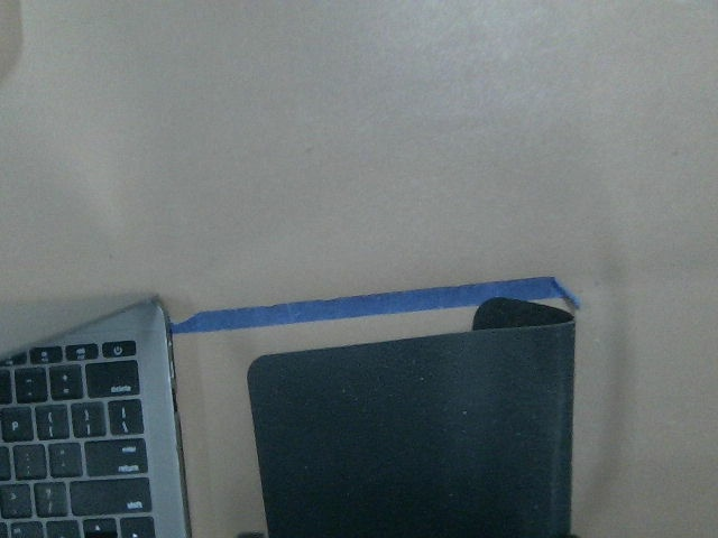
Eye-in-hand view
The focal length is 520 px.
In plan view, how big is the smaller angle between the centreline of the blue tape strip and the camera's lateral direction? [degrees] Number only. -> 5
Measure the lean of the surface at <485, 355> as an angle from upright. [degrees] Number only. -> 66
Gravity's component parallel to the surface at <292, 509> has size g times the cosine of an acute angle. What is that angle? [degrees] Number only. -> 86
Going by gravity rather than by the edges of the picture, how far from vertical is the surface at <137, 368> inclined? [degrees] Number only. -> 89
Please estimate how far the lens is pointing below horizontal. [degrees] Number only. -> 83
